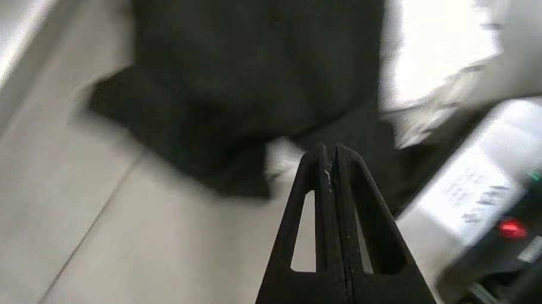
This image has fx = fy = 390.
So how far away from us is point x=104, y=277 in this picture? 803 mm
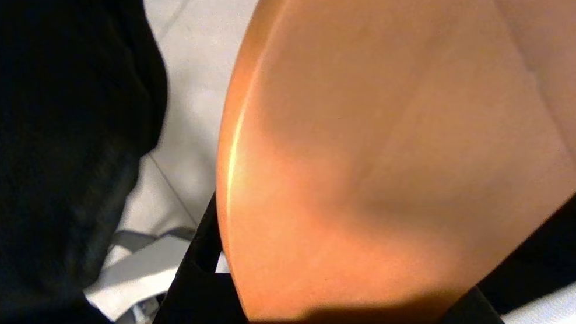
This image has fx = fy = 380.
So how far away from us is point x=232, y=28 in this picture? 813 mm
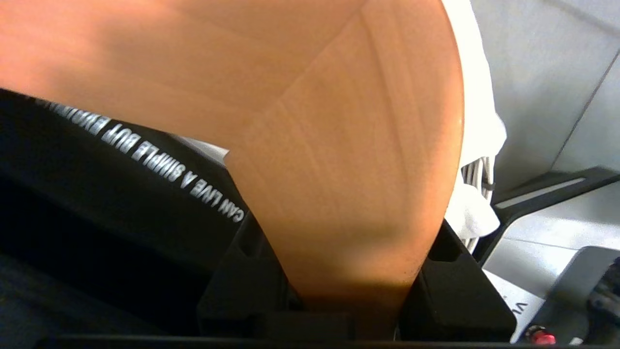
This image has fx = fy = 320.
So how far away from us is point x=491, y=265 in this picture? 387 mm
